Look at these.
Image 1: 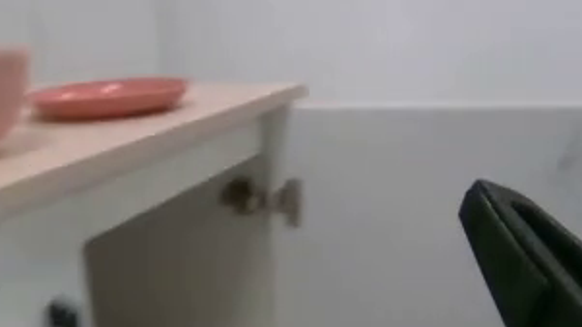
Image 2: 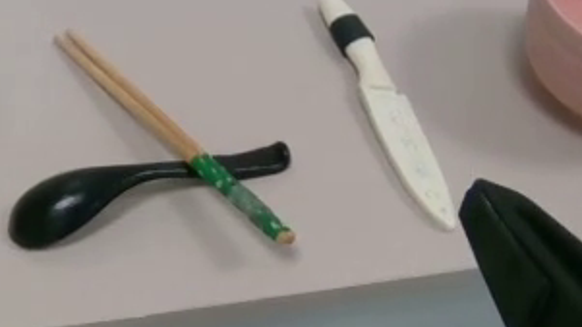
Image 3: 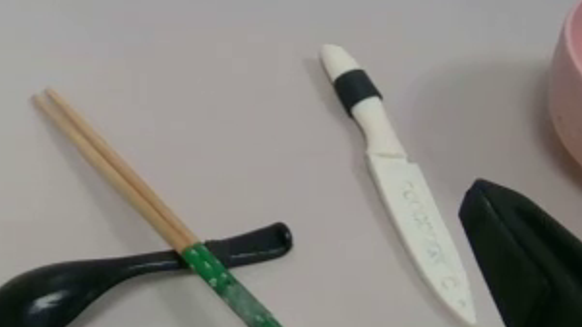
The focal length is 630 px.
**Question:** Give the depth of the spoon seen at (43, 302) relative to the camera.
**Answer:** Somewhere near 10.9 inches.

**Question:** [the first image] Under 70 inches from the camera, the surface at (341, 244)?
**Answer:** yes

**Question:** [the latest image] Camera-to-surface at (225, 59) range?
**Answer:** 17.4 inches.

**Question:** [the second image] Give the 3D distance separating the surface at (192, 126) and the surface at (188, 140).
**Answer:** Approximately 1.5 inches.

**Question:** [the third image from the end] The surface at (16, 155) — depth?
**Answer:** Maybe 18.8 inches.

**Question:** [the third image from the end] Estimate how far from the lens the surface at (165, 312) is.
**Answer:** 35.6 inches from the camera.

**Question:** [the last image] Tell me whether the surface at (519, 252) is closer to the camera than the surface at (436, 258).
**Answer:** yes

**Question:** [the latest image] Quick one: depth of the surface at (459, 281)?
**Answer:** I'd estimate 13.3 inches.

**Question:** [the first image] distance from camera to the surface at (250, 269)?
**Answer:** I'd estimate 33.5 inches.

